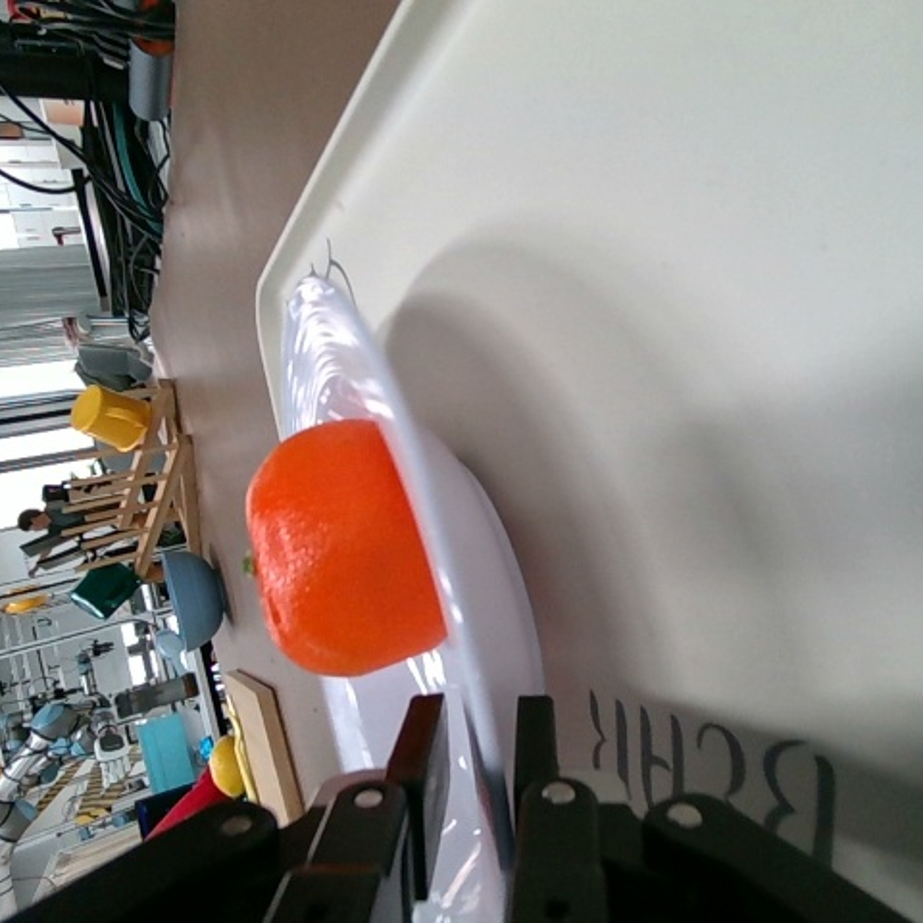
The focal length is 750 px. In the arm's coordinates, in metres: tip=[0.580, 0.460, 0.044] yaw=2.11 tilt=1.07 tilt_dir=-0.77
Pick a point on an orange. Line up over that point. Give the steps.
Orange: pixel (343, 572)
Going straight down, the gripper lands at: (615, 682)
Error right in the image ~ -0.042 m
Error up in the image ~ 0.026 m
Image right, in the arm's axes = (cos(yaw), sin(yaw)) = (cos(2.11), sin(2.11)) = (-0.513, 0.858)
Image up, in the arm's axes = (-sin(yaw), cos(yaw)) = (-0.858, -0.513)
Move = error right * image right + error up * image up = -0.042 * (-0.513, 0.858) + 0.026 * (-0.858, -0.513) = (-0.001, -0.049) m
Target = tip + move = (0.580, 0.460) + (-0.001, -0.049) = (0.579, 0.411) m
Length of the move = sqrt((-0.001)**2 + (-0.049)**2) = 0.049 m
Already lined up (within 0.02 m)? 0.049 >= 0.02, so no
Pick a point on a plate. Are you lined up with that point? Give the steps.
Plate: pixel (335, 366)
Going straight down, the gripper lands at: (615, 682)
Error right in the image ~ -0.101 m
Error up in the image ~ 0.064 m
Image right, in the arm's axes = (cos(yaw), sin(yaw)) = (cos(2.11), sin(2.11)) = (-0.513, 0.858)
Image up, in the arm's axes = (-sin(yaw), cos(yaw)) = (-0.858, -0.513)
Move = error right * image right + error up * image up = -0.101 * (-0.513, 0.858) + 0.064 * (-0.858, -0.513) = (-0.003, -0.119) m
Target = tip + move = (0.580, 0.460) + (-0.003, -0.119) = (0.577, 0.341) m
Length of the move = sqrt((-0.003)**2 + (-0.119)**2) = 0.119 m
Lined up (within 0.02 m)? 0.119 >= 0.02, so no
